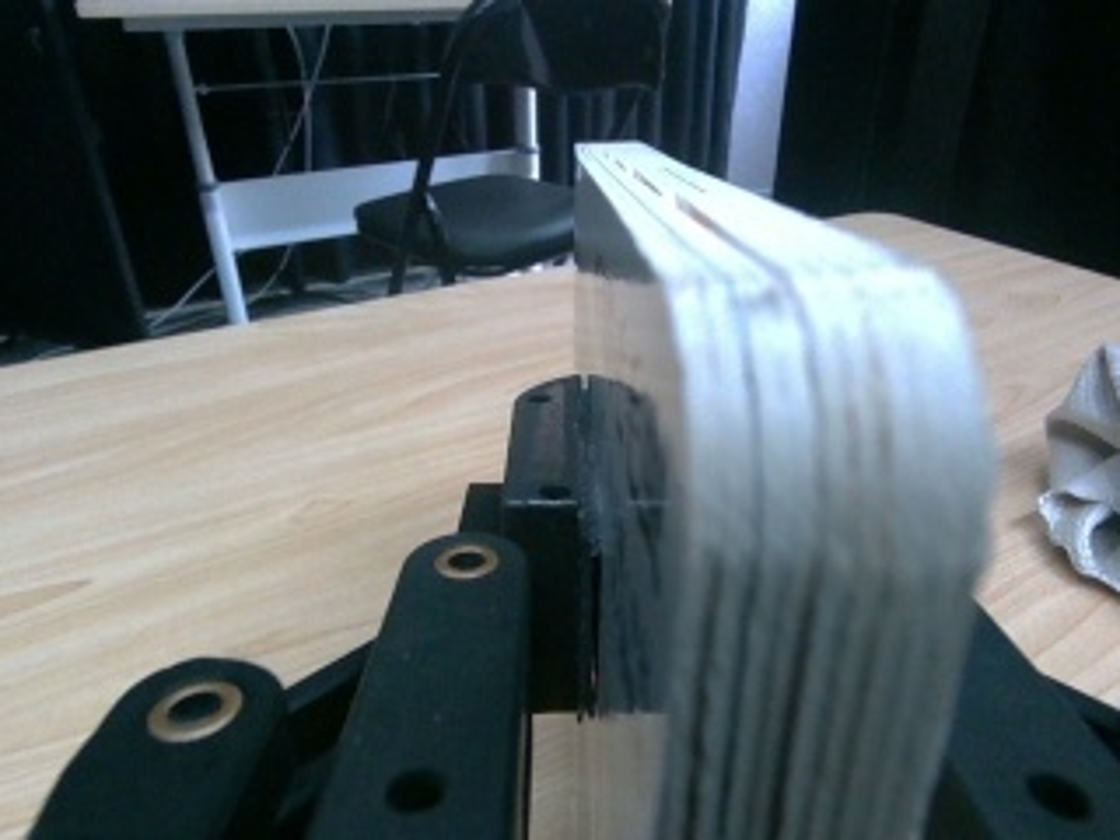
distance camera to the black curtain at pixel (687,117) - 236.9 centimeters
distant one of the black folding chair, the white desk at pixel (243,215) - The white desk
